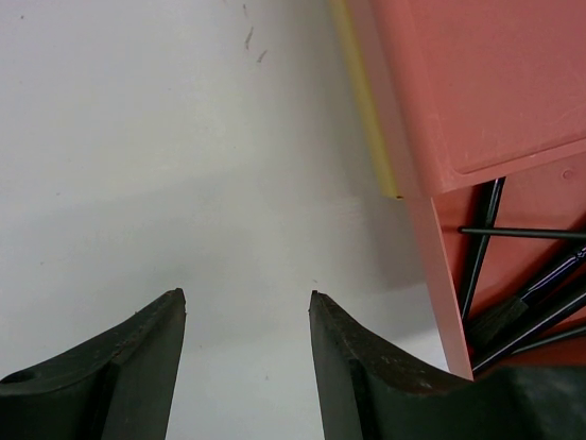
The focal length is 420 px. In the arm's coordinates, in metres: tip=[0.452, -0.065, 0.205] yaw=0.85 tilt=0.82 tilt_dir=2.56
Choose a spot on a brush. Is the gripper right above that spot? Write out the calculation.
Brush: at (578, 293)
Going straight down, the gripper lands at: (290, 256)
Gap right in the image ≈ 0.167 m
Gap up in the image ≈ -0.013 m
Image right, in the arm's axes = (cos(yaw), sin(yaw)) = (cos(0.85), sin(0.85)) = (0.660, 0.751)
Image up, in the arm's axes = (-sin(yaw), cos(yaw)) = (-0.751, 0.660)
Move = gap right × image right + gap up × image up = 0.167 × (0.660, 0.751) + (-0.013) × (-0.751, 0.660) = (0.120, 0.117) m
Goal = tip + move = (0.452, -0.065) + (0.120, 0.117) = (0.572, 0.052) m
Length of the move = √(0.120² + 0.117²) = 0.168 m
Lined up (within 0.02 m)? 0.168 ≥ 0.02, so no
